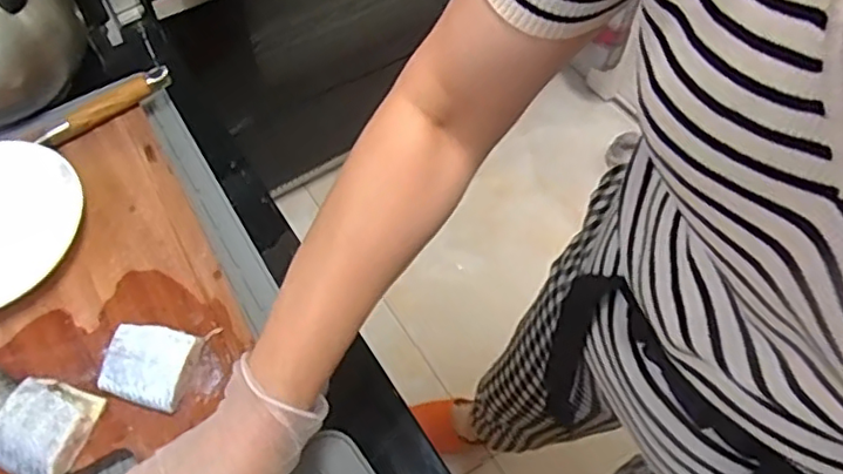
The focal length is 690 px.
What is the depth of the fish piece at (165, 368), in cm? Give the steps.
Edges: (97, 387), (220, 328)
True size ≈ 10.8 cm
Size in pixels = √((220 − 97)² + (387 − 328)²) = 136 px
Depth = focal length × true size ÷ size in pixels = 690 × 10.8 ÷ 136 = 54.8 cm
